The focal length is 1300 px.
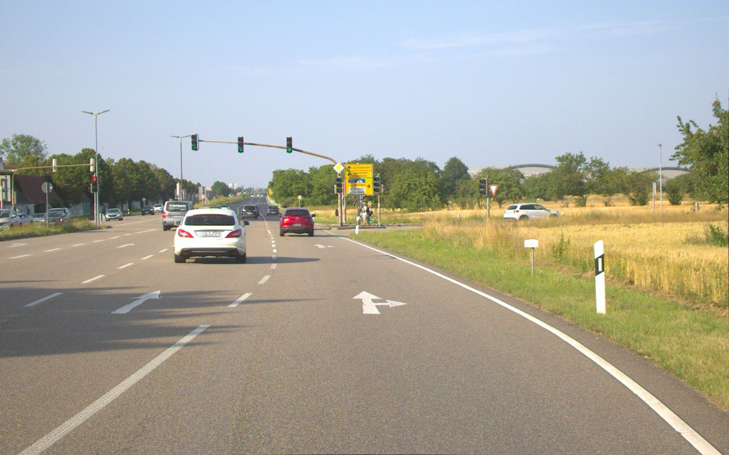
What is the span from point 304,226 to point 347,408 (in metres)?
56.9

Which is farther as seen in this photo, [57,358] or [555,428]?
[57,358]

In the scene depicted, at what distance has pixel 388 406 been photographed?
9932 millimetres

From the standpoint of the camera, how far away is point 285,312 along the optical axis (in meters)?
18.5

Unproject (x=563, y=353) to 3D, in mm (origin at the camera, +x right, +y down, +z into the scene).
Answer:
(2107, 1364, 13636)

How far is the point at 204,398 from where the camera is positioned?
33.7 feet

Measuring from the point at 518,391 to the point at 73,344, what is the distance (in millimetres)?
5534

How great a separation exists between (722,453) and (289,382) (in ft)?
13.7

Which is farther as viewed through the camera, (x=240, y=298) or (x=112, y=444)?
(x=240, y=298)

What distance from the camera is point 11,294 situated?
70.5ft

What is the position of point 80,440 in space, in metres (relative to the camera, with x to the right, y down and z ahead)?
(-1.82, 1.40, 8.39)

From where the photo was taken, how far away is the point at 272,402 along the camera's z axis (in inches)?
396

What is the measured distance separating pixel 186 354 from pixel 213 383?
7.14 feet

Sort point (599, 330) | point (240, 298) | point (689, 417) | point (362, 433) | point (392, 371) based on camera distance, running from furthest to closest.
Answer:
point (240, 298)
point (599, 330)
point (392, 371)
point (689, 417)
point (362, 433)

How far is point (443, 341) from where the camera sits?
14660 millimetres

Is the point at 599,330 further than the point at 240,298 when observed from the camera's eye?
No

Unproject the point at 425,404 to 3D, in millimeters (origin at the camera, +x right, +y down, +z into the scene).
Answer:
(493, 1396, 10086)

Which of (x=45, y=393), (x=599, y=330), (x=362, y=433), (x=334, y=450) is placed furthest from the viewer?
(x=599, y=330)

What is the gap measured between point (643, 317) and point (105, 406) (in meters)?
9.55

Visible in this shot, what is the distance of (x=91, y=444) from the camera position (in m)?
8.23

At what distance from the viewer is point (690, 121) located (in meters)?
73.6

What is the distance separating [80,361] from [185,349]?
1361 mm

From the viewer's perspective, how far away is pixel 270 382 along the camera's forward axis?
11.3 m
